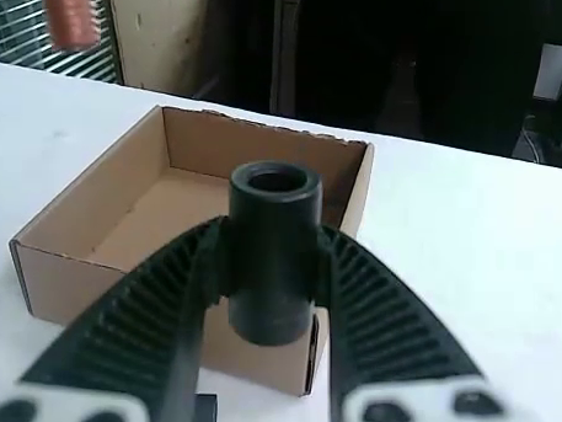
Looking at this picture, how long is the black sleeve? Tell me briefly.
Answer:
I'd put the black sleeve at 4 centimetres.
Check whether the width of the black sleeve is under 5 centimetres.
Answer:
yep
Estimate depth: the black sleeve. Tell me briefly.
Answer:
Maybe 13 centimetres.
